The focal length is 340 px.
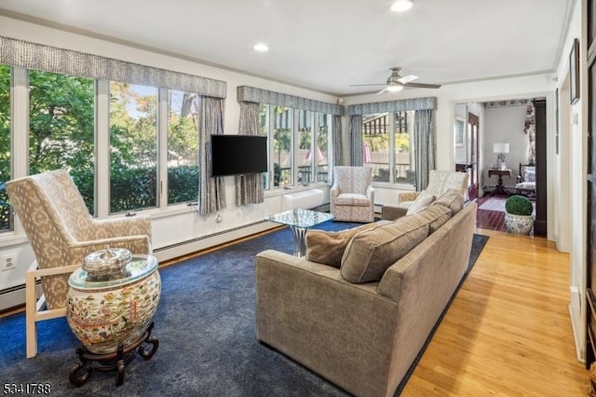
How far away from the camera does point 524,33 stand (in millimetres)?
3287

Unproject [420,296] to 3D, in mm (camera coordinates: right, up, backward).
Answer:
(674, -541, -1852)

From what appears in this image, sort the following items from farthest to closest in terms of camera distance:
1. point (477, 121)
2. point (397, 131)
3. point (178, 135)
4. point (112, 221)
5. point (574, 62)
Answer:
point (477, 121), point (397, 131), point (178, 135), point (112, 221), point (574, 62)

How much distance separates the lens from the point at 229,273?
359cm

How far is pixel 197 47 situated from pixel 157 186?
1.67m

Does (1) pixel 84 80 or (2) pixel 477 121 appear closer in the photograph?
(1) pixel 84 80

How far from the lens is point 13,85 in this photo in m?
2.86

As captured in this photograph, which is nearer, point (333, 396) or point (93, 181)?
point (333, 396)

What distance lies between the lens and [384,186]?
679cm

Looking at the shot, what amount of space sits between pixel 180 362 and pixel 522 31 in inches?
161

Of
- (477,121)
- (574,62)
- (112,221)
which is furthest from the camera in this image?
(477,121)

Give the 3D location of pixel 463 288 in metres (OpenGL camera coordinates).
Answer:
(1.58, -0.86, -3.22)

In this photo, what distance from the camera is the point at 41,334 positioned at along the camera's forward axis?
7.90 ft

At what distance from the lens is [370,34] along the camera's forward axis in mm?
3324

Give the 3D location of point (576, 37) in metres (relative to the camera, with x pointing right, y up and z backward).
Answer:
(1.99, 1.14, -2.40)

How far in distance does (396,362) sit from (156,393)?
1.29 metres

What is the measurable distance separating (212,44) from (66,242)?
2.46 m

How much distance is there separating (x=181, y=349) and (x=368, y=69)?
162 inches

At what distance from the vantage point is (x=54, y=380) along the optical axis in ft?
6.35

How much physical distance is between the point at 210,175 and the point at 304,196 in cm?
213

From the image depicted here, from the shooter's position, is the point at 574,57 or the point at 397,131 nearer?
the point at 574,57

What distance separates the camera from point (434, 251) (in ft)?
6.41

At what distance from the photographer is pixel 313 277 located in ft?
6.04
